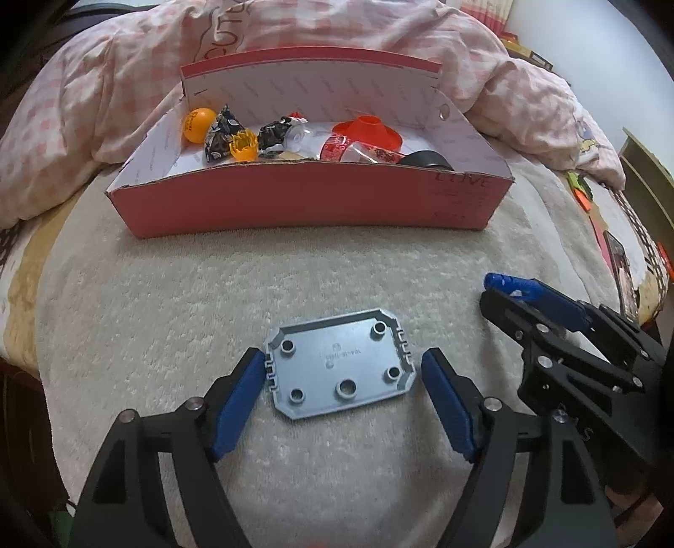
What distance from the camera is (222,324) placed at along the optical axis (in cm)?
12.6

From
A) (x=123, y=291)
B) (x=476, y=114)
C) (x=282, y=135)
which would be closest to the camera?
(x=123, y=291)

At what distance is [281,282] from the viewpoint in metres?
0.14

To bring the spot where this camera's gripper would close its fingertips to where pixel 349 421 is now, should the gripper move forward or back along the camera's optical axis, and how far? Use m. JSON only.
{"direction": "back", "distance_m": 0.023}

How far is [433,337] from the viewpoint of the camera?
0.13m

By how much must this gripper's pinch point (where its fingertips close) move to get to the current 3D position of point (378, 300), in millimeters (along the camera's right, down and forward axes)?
(20, -25, 11)

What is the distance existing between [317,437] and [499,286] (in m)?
0.13

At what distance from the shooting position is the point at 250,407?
9.1 centimetres

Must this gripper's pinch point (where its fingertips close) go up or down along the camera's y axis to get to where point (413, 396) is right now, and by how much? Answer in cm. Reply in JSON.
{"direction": "down", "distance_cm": 2.1}

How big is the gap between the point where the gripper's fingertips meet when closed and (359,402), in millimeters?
32

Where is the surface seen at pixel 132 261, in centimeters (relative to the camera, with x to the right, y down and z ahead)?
(-14.8, -1.5, 13.8)

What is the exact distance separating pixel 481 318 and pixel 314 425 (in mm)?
113

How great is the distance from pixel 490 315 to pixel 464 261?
0.152 feet

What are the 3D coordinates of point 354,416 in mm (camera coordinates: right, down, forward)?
(6, 62, 109)

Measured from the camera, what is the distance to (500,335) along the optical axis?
0.14 metres

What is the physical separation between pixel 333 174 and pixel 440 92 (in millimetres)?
197

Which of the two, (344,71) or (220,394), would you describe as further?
(344,71)

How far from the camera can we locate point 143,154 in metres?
0.14

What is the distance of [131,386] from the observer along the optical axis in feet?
0.32

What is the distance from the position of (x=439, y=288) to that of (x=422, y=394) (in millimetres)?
65

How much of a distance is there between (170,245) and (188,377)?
9.3cm

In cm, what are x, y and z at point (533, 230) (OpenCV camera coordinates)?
(18.0, -4.9, 19.2)

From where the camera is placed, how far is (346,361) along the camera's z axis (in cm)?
11.7

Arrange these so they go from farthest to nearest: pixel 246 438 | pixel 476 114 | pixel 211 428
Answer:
pixel 476 114 → pixel 246 438 → pixel 211 428

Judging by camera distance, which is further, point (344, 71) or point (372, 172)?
point (344, 71)

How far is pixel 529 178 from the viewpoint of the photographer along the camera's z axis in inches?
9.24

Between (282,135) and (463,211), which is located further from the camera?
(282,135)
